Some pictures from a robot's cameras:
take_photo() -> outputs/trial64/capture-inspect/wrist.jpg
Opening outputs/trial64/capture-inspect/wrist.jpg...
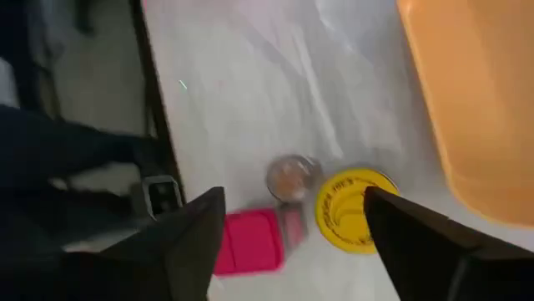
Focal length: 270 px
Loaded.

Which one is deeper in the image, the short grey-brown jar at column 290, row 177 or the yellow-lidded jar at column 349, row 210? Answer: The short grey-brown jar is more distant.
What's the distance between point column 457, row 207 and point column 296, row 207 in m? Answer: Estimated: 0.134 m.
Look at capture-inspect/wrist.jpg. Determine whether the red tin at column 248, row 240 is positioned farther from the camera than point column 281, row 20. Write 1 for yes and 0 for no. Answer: 0
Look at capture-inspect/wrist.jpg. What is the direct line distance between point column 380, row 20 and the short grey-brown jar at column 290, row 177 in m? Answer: It's about 0.171 m.
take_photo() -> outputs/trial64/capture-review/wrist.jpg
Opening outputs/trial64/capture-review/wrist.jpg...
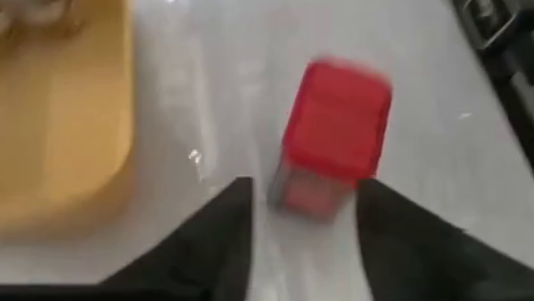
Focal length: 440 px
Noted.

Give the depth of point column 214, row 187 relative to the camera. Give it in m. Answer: That's 0.285 m.
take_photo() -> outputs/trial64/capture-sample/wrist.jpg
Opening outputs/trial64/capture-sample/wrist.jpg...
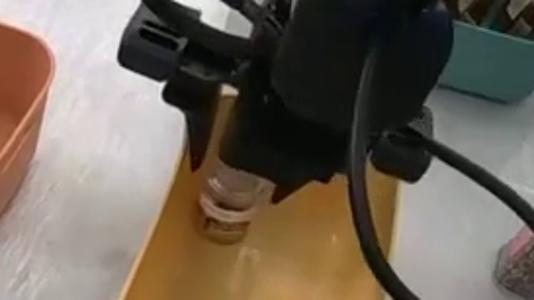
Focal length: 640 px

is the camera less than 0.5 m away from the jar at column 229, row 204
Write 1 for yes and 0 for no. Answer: 1
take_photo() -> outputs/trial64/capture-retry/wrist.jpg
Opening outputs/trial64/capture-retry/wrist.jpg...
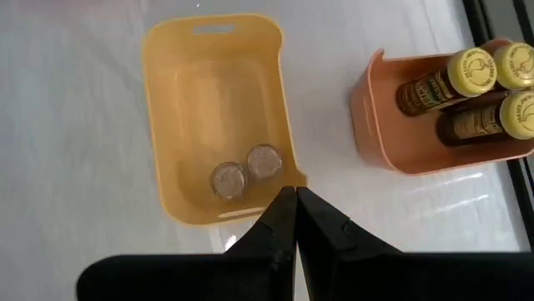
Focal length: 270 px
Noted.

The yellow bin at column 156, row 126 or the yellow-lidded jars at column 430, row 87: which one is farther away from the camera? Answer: It's the yellow-lidded jars.
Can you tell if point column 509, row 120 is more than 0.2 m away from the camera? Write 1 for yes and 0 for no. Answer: 1
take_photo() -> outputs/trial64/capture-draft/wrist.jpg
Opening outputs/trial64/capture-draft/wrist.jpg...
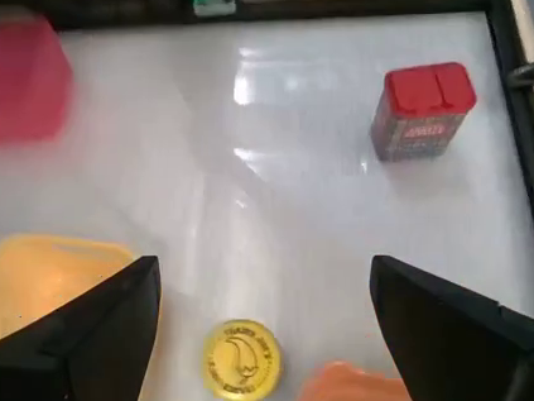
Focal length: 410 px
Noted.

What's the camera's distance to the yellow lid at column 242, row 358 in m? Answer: The camera is 0.261 m from the yellow lid at column 242, row 358.
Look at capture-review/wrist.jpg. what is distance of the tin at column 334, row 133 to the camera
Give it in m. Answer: Looks like 0.215 m.
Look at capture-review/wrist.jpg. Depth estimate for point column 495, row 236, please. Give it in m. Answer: I'd say 0.294 m.
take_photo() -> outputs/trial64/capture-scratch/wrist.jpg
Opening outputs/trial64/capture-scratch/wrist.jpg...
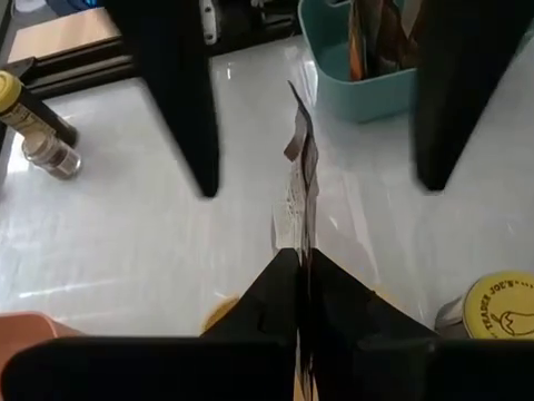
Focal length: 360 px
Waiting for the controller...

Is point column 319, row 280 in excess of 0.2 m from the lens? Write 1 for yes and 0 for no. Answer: 0
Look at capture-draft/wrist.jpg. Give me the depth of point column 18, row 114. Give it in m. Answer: 0.398 m from the camera.
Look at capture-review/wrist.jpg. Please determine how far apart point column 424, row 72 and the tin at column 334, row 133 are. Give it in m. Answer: The distance is about 0.165 m.
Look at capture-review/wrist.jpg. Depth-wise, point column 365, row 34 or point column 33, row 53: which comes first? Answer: Point column 33, row 53, it seems.
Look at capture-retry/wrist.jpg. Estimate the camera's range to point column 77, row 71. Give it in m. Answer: 0.326 m, roughly.
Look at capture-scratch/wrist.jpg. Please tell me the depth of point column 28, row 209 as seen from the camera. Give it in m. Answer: About 0.447 m.
